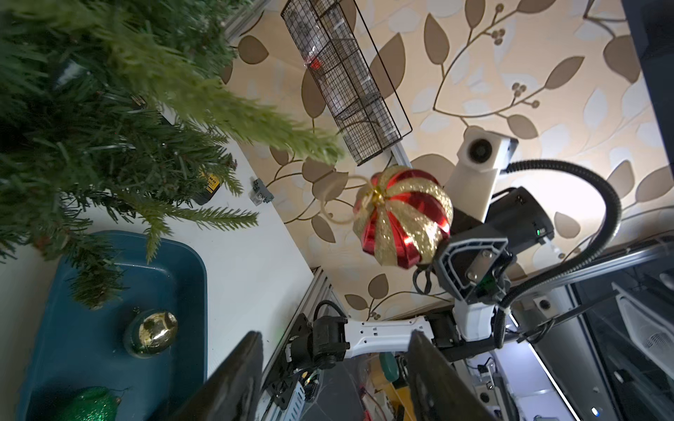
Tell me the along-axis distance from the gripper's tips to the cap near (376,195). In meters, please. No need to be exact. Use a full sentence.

To be level with the cap near (376,195), the gripper must still advance 0.09 m.

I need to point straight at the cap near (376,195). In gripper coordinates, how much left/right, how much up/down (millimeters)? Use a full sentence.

It's 29 mm to the right and 22 mm up in the gripper's frame.

